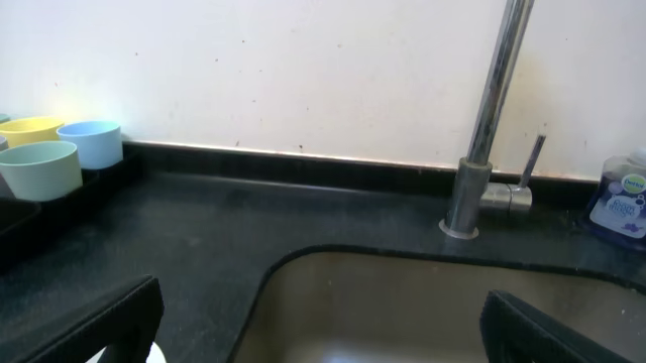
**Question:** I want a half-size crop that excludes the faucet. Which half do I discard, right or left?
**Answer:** right

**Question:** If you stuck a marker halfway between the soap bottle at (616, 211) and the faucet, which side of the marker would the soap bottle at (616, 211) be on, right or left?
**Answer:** right

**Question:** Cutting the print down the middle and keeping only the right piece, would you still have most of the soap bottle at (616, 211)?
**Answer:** yes

